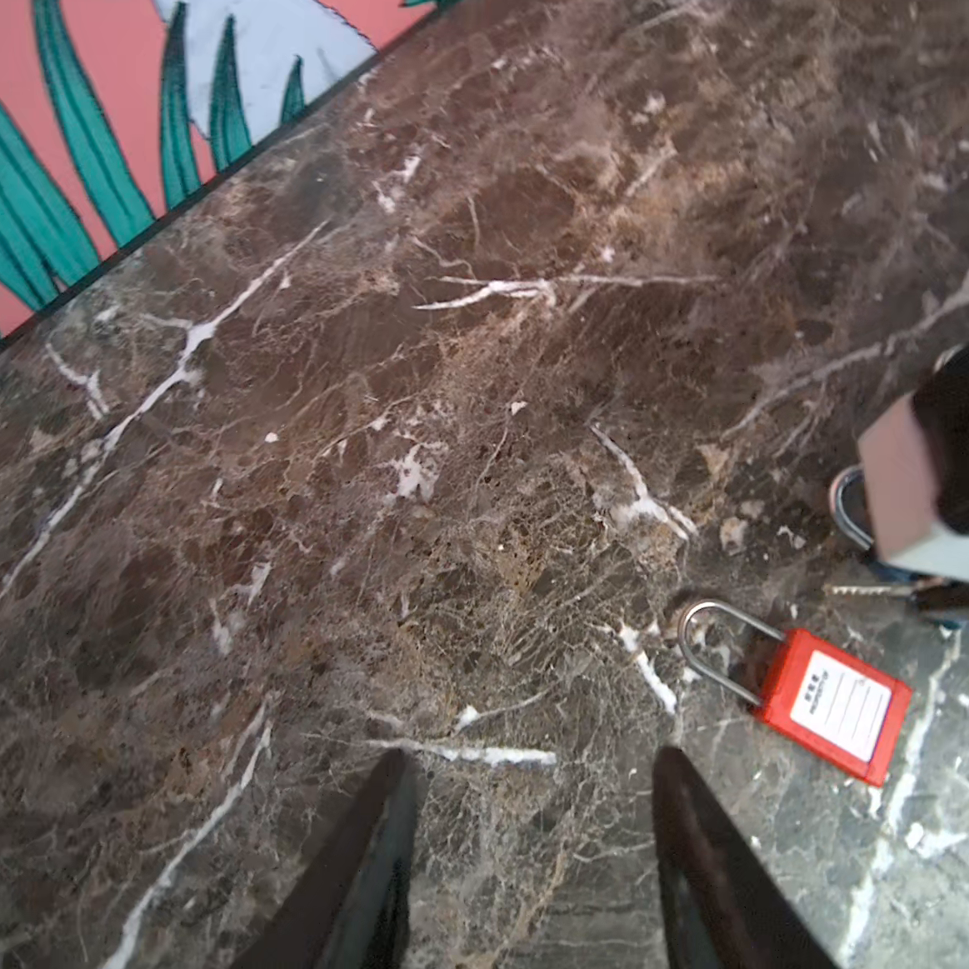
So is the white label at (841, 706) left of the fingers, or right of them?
right
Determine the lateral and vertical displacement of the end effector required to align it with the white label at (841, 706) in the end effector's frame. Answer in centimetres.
right by 12.4 centimetres, then down by 9.1 centimetres
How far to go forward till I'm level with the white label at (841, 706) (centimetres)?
9.2 centimetres
